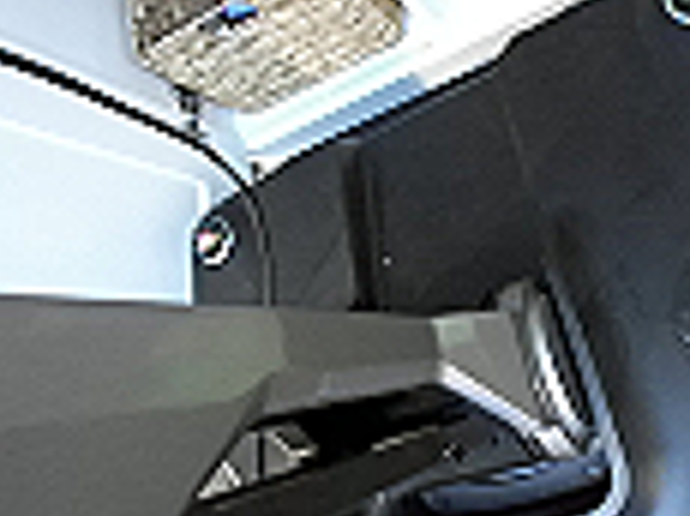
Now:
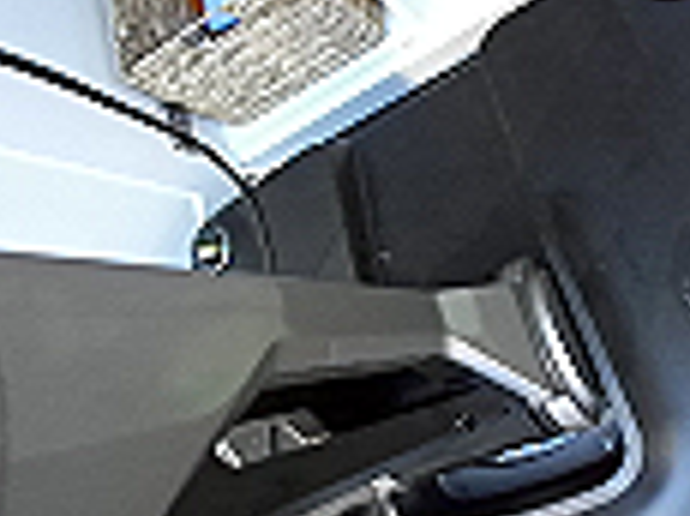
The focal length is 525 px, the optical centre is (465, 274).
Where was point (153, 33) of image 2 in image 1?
[170, 15]
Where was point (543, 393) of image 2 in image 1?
[533, 422]
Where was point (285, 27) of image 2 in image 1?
[302, 21]
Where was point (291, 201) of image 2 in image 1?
[293, 199]
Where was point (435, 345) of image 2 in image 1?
[429, 374]
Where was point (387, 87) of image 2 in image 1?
[401, 87]
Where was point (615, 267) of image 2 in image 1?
[615, 295]
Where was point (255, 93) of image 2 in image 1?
[271, 81]
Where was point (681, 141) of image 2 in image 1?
out of view
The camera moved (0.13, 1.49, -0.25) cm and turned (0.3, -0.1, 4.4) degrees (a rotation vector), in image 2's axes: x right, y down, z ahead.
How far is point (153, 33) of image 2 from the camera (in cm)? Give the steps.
Same point in image 1: (170, 15)
Lens distortion: small
With the camera's turn undone = (170, 15) rotated by (-0.3, 0.1, -4.4) degrees = (153, 42)
Shift in y = 42 − 33 = 9 px, too small to triangulate
Depth by eye ≈ 73.7 cm
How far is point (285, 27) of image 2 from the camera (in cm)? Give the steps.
Same point in image 1: (302, 21)
Lens distortion: small
With the camera's turn undone = (302, 21) rotated by (-0.3, 0.1, -4.4) degrees = (285, 38)
Shift in y = 38 − 27 = 11 px
Pixels from centre = 38 − 274 = -236 px
Depth = (focal length × move down − pixels from centre × move ahead) / shift = (525 × 1.49 − (-236) × (-0.25)) / 11 = (782.25 − 59) / 11 = 723.25 / 11 = 65.8 cm
